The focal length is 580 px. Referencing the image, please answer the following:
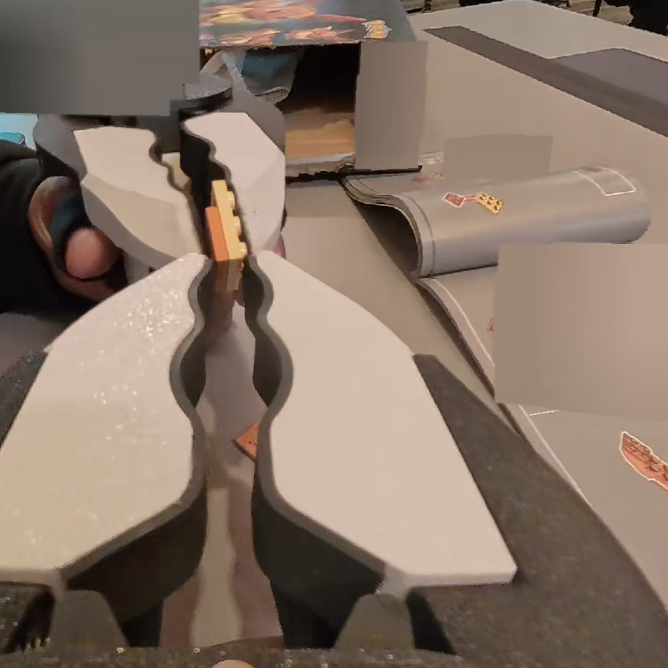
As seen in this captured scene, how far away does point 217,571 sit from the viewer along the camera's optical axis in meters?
0.20

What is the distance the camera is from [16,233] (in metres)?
0.27

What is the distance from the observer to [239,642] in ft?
0.61

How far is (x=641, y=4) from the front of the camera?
8.286 feet

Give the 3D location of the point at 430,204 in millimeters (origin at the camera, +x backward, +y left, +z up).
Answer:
(-327, -48, 72)

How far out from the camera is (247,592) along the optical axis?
0.20 meters

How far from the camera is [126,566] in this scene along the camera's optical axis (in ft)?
0.21

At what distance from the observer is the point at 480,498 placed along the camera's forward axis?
78 mm

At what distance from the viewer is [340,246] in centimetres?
36.4

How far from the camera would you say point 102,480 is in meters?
0.07

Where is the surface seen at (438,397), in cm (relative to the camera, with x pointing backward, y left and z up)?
(-9.3, -1.4, -0.9)

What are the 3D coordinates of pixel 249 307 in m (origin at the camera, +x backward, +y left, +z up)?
(-0.120, 0.019, 0.006)

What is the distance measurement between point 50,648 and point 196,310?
0.06m
